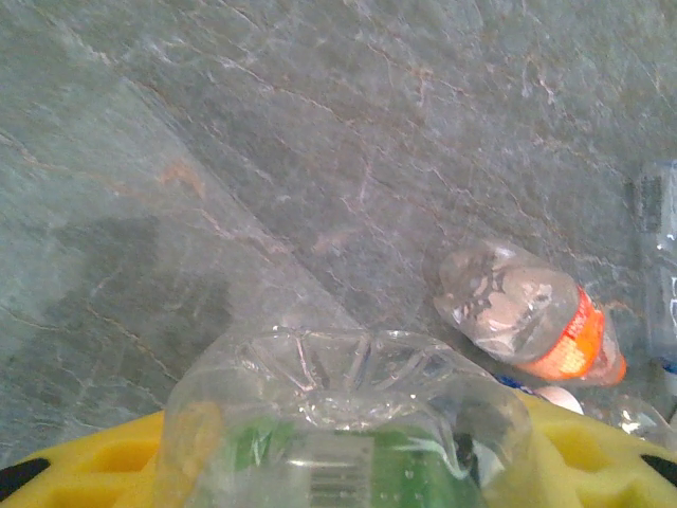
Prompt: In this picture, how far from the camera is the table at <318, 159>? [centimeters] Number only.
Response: 20.2

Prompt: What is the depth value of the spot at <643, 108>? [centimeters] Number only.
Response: 33.1

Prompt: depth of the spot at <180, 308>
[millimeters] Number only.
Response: 175

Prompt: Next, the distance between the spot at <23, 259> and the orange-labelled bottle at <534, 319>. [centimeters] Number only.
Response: 21.1

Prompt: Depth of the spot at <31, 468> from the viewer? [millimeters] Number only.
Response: 63

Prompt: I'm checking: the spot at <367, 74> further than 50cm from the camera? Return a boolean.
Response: false

